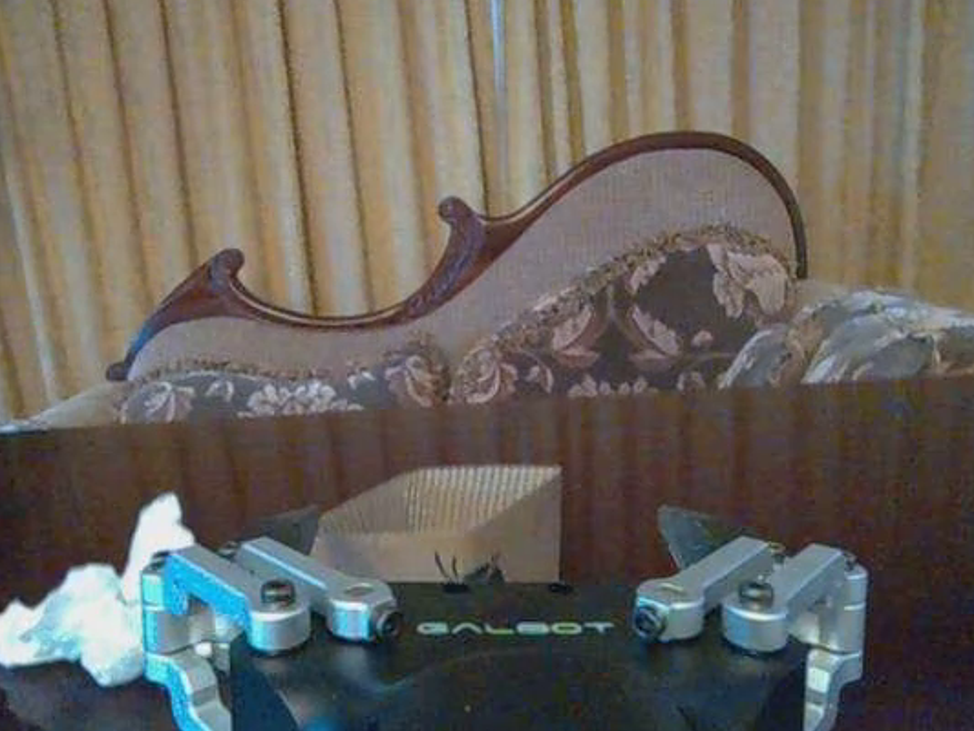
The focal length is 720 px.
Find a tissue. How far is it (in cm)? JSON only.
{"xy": [83, 614], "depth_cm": 24.7}
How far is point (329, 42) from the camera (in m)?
2.108
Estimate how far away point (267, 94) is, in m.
2.144
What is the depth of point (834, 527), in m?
0.320
